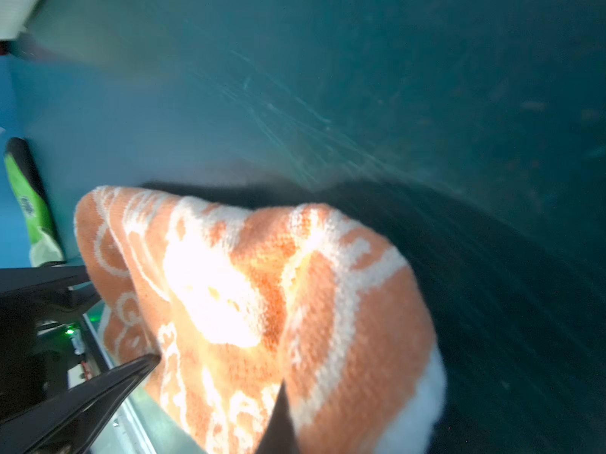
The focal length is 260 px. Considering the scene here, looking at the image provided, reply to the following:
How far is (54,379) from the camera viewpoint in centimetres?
17.8

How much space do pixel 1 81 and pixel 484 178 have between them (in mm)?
636

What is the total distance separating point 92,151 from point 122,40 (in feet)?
0.36

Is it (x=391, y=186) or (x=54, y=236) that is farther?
(x=54, y=236)

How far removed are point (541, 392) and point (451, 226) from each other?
0.04 metres

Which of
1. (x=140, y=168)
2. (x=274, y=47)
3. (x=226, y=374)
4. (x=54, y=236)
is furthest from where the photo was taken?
(x=54, y=236)

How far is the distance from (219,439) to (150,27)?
0.646ft

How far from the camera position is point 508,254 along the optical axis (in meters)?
0.06

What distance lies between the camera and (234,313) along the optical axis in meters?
0.11

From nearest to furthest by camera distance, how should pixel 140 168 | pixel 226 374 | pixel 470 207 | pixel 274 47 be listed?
pixel 470 207, pixel 274 47, pixel 226 374, pixel 140 168

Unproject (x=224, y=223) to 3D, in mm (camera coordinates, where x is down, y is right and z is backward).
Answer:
(-2, -31, -100)

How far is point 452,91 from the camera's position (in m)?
0.06

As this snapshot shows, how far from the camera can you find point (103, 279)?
0.17 metres

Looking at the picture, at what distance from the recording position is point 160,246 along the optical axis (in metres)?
0.12

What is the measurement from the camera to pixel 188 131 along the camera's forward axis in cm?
12.5

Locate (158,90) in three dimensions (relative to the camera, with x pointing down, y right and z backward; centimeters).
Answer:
(-6.9, -7.7, -13.3)

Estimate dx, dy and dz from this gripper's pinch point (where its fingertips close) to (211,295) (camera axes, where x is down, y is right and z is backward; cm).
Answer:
(-1.8, -3.8, -1.5)

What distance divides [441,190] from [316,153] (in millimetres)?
39

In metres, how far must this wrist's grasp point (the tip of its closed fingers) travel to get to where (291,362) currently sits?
0.03

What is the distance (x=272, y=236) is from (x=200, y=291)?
2.11 inches

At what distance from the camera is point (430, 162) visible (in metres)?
0.07

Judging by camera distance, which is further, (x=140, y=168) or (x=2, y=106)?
(x=2, y=106)

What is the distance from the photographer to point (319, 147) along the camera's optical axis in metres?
0.08

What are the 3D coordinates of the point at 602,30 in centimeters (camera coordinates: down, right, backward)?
(-3.3, 5.4, -4.4)

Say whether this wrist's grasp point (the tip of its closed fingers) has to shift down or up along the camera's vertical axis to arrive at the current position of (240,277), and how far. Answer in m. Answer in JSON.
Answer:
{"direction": "up", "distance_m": 0.028}

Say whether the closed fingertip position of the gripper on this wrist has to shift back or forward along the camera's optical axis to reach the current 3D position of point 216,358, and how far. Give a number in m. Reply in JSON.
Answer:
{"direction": "forward", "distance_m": 0.026}

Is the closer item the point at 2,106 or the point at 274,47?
the point at 274,47
